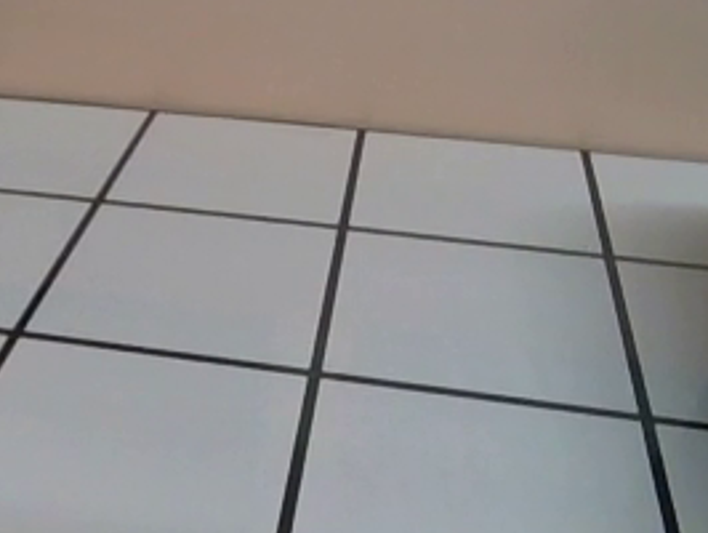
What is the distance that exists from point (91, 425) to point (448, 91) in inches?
10.27

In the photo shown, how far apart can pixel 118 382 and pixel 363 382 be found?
0.251 ft

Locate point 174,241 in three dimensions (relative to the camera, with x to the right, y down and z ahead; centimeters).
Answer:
(-6.9, -1.0, 40.0)

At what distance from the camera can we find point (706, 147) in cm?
50.3

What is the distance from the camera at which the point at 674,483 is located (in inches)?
12.13

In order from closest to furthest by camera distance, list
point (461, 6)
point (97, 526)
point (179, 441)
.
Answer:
point (97, 526)
point (179, 441)
point (461, 6)

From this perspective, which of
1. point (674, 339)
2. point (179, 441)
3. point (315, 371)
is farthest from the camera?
point (674, 339)

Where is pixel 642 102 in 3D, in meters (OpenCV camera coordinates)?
(0.122, -0.070, 0.495)

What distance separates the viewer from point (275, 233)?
0.414m

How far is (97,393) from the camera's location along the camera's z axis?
31.4 cm

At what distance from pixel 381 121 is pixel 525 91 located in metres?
0.064

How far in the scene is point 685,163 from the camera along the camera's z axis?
19.74 inches

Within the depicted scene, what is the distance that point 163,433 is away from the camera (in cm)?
30.1

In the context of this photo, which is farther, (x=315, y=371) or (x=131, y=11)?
(x=131, y=11)

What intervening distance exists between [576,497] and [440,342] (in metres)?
0.079

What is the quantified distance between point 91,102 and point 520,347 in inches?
10.20

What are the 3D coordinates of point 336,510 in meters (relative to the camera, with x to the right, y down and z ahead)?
(-0.005, 0.065, 0.281)

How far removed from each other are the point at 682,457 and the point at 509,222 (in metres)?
0.142

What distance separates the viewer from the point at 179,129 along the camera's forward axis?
0.492 meters

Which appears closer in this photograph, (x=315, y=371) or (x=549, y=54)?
(x=315, y=371)

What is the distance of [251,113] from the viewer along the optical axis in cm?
50.8

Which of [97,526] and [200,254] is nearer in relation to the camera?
[97,526]

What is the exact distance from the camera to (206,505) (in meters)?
0.277
